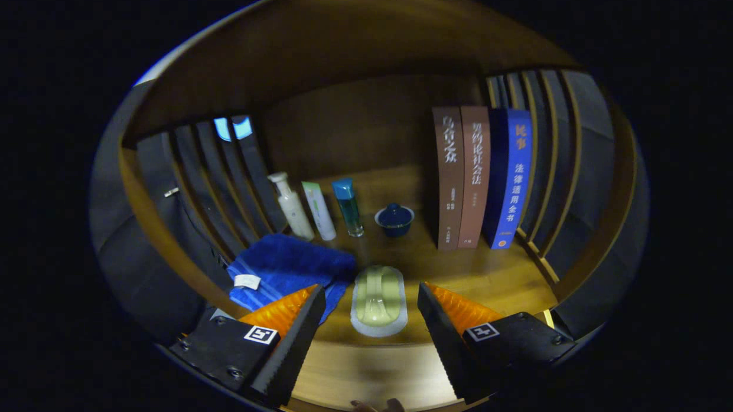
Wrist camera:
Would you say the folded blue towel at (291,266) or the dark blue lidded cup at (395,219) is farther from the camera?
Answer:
The dark blue lidded cup.
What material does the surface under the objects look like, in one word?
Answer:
Wood
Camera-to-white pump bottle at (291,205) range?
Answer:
Approx. 36.9 cm.
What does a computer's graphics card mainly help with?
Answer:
Rendering images and video
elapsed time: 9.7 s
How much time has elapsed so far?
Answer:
9.7 seconds
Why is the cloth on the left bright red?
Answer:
It isn't red; it's blue.
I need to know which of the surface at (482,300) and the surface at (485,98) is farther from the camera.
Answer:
The surface at (485,98).
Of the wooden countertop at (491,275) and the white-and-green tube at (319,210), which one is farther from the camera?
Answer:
The white-and-green tube.
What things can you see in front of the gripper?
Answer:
There are some thick books, a pump bottle, a tube, a green-blue bottle, a small dark blue lidded pot, a blue cloth and a pale green dish-like object.
